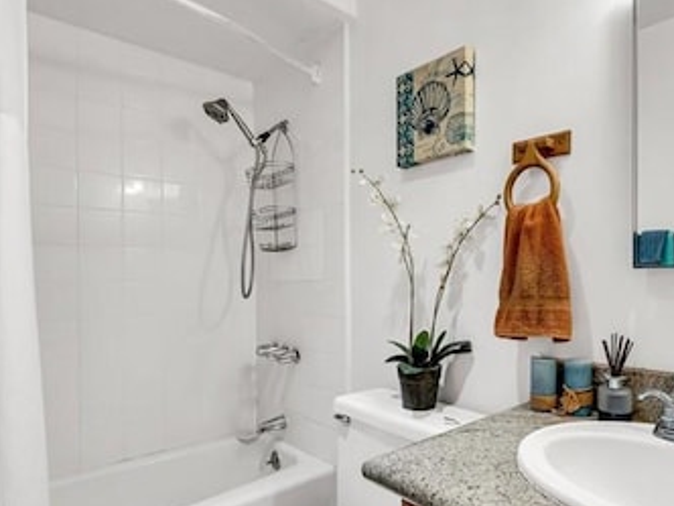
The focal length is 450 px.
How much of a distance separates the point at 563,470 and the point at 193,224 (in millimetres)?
1921

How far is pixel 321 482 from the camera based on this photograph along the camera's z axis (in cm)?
164

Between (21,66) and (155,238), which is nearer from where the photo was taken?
(21,66)

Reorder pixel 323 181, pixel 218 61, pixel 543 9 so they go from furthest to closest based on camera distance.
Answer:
pixel 218 61 > pixel 323 181 > pixel 543 9

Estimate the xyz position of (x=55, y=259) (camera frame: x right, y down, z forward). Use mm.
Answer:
(-1012, 36, 1978)

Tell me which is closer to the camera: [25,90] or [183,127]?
[25,90]

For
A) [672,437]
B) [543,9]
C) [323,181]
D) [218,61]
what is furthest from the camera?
[218,61]

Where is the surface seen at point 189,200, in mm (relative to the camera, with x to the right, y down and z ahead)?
(-615, -228, 2250)

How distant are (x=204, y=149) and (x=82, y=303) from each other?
82cm

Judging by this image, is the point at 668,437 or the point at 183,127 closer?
the point at 668,437

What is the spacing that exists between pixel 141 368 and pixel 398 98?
1539 mm

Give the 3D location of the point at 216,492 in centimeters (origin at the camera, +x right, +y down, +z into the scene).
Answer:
(-49, 106, 208)

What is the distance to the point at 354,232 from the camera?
170 cm

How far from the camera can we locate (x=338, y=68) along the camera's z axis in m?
1.81

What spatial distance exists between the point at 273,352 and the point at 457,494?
1521 mm

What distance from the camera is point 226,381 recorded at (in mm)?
2252

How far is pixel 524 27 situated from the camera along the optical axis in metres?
1.14

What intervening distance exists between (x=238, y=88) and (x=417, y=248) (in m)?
1.40

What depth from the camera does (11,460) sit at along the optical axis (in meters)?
0.97

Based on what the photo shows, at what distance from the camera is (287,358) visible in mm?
1974

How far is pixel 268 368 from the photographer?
220 centimetres

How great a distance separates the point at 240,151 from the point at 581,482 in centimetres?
205

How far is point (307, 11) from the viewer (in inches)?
69.3
